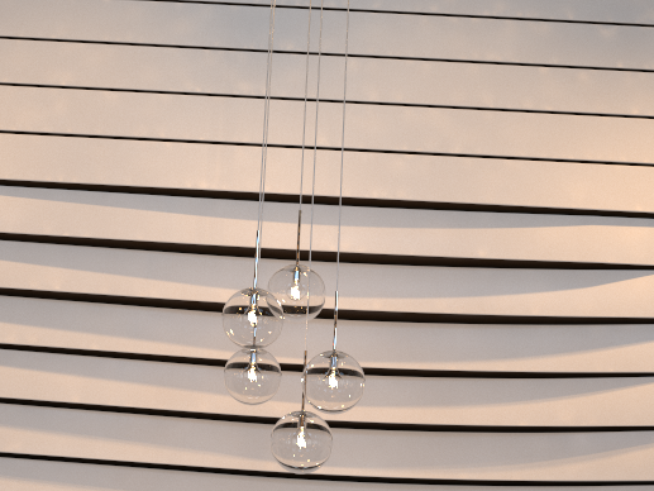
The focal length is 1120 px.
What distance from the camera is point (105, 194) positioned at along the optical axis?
3.86 metres

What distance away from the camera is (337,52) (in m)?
4.02

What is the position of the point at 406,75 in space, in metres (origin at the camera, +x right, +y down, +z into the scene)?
(0.28, -0.60, 4.01)

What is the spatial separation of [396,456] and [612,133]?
1362 mm

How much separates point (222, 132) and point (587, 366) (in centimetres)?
150

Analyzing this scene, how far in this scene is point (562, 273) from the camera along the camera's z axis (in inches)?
153

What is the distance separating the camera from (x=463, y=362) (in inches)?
153

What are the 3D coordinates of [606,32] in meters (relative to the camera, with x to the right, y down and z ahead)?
(1.00, -0.76, 4.09)

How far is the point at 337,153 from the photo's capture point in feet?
12.8

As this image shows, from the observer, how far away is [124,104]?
3919 millimetres

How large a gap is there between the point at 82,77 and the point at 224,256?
2.63ft

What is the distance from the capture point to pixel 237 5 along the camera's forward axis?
4067 millimetres

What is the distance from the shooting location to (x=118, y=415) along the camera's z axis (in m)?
3.87

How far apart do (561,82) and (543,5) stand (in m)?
0.31

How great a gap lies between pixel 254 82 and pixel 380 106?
0.45m

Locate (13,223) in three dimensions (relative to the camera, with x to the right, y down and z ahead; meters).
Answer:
(-1.07, -0.07, 3.80)

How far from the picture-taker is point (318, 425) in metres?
2.92

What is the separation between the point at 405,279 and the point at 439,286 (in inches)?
4.8
